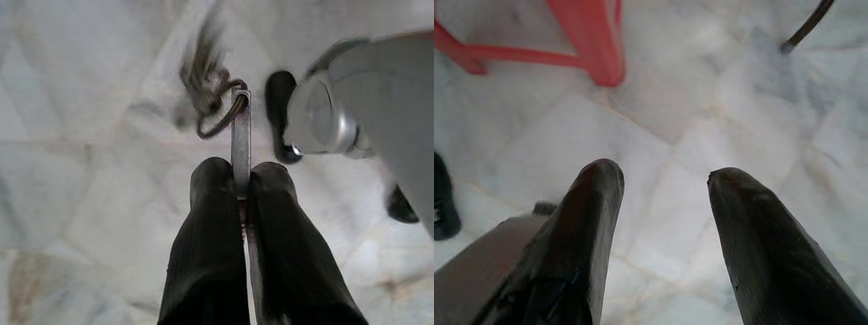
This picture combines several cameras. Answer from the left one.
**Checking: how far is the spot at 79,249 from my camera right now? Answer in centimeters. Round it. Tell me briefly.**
Looking through the camera, the spot at 79,249 is about 81 centimeters away.

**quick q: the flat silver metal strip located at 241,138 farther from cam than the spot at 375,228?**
no

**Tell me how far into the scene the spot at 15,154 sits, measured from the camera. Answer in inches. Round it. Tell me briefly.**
From the viewpoint of this photo, the spot at 15,154 is 31 inches away.

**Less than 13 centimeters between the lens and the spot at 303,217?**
yes

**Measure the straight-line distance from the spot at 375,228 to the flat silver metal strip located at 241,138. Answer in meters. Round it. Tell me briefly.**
The spot at 375,228 and the flat silver metal strip located at 241,138 are 0.67 meters apart.

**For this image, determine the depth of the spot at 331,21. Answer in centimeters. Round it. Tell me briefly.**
In camera coordinates, the spot at 331,21 has a depth of 56 centimeters.

